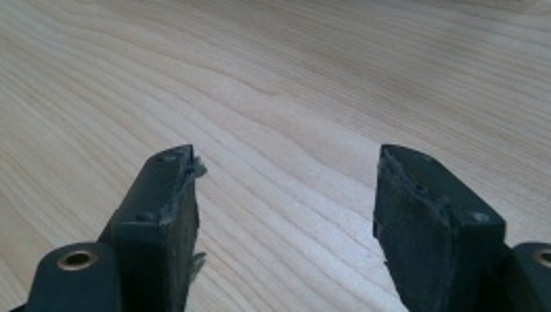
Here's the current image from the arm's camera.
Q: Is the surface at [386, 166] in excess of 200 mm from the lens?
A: No
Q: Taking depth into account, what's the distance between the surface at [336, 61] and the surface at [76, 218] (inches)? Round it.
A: About 6 in
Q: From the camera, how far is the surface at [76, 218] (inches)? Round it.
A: About 8 in
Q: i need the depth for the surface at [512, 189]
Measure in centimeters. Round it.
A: About 17 cm
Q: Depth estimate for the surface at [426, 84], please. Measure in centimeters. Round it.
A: About 20 cm
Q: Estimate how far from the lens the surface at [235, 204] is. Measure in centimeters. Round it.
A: About 19 cm
